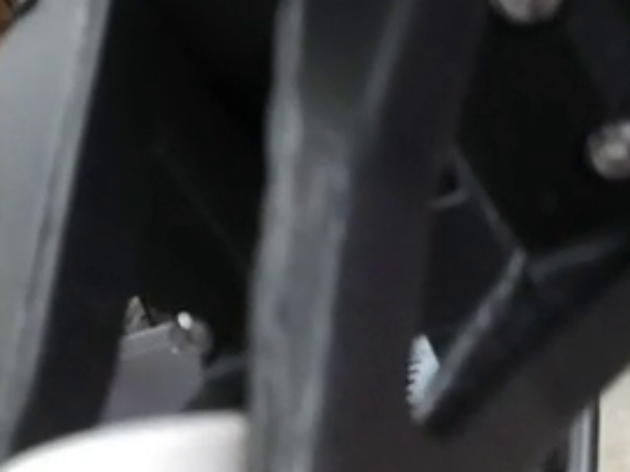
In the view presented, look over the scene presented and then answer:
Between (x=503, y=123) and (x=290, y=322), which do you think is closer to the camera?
(x=290, y=322)

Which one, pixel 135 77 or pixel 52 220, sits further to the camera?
pixel 135 77

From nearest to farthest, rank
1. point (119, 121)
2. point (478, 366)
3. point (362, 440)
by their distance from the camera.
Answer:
point (362, 440) → point (478, 366) → point (119, 121)

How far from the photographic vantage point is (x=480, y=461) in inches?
3.78

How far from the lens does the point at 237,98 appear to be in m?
0.150

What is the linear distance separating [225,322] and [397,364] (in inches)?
2.47

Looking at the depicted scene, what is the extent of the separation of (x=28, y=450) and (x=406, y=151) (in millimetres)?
42

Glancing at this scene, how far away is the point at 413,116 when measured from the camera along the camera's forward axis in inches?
3.85

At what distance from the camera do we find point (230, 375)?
15.0 cm

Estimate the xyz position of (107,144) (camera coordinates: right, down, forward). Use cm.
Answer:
(-2.2, -1.0, 12.7)

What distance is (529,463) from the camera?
102 mm

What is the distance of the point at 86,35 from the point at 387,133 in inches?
2.03

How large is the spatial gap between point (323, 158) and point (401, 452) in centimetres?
2.4

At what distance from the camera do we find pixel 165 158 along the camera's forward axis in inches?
5.42

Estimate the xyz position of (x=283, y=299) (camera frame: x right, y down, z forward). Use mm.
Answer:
(-2, 5, 90)

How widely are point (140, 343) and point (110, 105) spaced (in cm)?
78.2

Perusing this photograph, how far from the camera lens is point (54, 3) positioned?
14.3 centimetres

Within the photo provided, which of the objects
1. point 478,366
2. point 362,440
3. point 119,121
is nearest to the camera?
point 362,440

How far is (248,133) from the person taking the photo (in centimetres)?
15.4

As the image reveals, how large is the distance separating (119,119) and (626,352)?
60mm

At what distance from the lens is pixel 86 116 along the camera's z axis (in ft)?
0.413

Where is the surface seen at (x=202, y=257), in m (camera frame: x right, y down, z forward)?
(-0.014, 0.003, 0.146)

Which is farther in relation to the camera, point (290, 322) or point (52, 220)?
point (52, 220)
